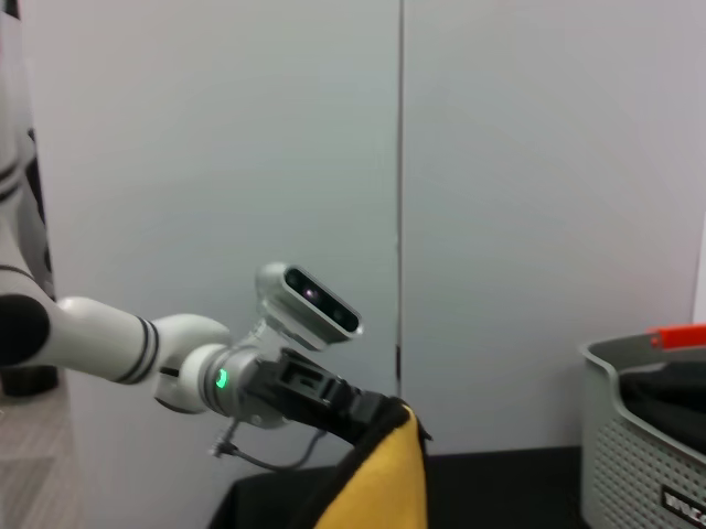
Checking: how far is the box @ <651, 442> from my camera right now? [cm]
Looks like 58.4 cm.
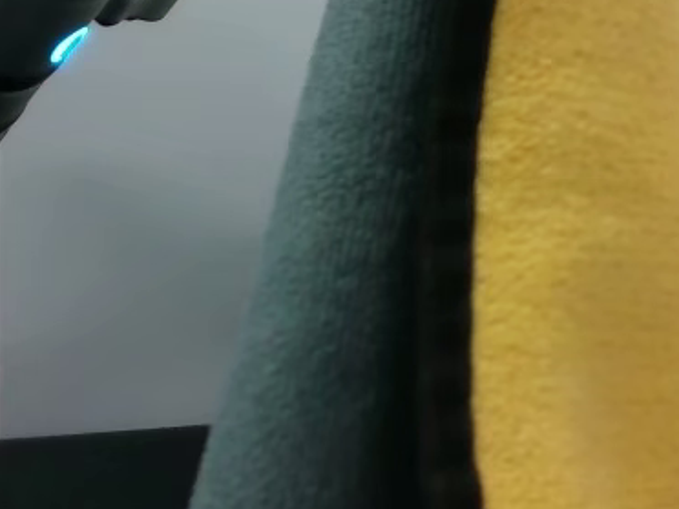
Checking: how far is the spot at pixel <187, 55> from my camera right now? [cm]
Looks like 62.6 cm.
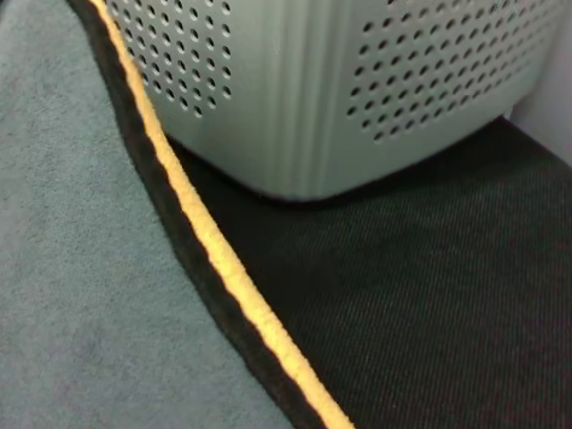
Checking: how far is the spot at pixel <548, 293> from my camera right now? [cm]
Looks like 31.8 cm.
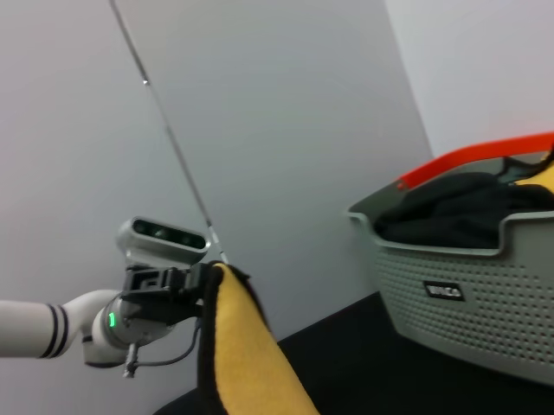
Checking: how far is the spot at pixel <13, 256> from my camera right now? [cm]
Looks like 73.1 cm.
